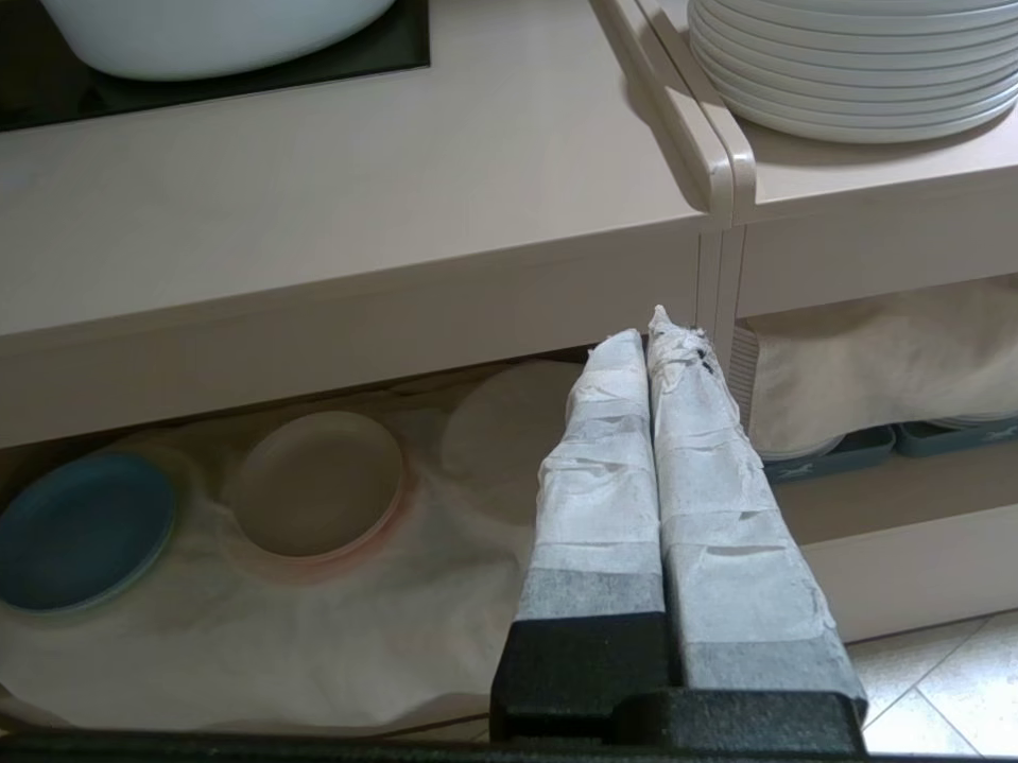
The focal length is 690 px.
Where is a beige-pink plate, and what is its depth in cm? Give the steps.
Pixel: (315, 486)
Edges: (241, 528), (397, 441)
Size in pixels = sqrt((397 - 241)**2 + (528 - 441)**2) = 179 px
Physical size ~ 19.3 cm
Depth = focal length * physical size / size in pixels = 690 * 19.3 / 179 = 74.4 cm
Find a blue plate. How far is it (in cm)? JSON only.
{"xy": [79, 529], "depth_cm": 78.1}
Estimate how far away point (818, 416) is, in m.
0.752
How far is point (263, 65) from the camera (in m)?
0.586
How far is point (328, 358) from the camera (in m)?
0.445
